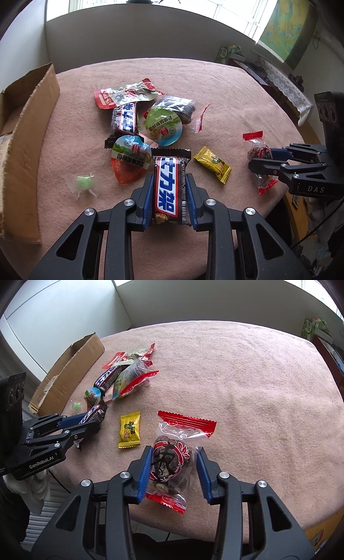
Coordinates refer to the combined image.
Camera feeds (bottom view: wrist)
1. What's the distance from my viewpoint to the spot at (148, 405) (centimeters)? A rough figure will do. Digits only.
17
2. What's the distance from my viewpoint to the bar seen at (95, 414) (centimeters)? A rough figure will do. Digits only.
15
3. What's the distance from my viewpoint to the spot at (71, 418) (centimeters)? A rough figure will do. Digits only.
15
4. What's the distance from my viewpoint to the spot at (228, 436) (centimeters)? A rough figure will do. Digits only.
13
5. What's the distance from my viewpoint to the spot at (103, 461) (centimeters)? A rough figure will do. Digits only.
15
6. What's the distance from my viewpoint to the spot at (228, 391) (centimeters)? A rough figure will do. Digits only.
15
